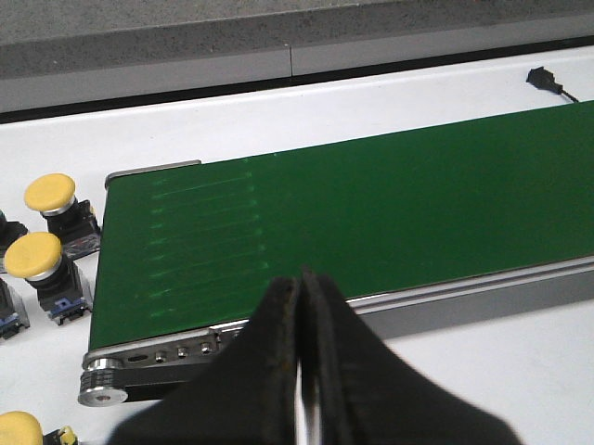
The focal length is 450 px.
will need to grip the yellow button located at (50, 192), how wide is it
[cm]

It's about 3.7 centimetres across.

Please report the distance between the lens and the yellow button located at (50, 192). [cm]

The camera is 36.2 centimetres from the yellow button located at (50, 192).

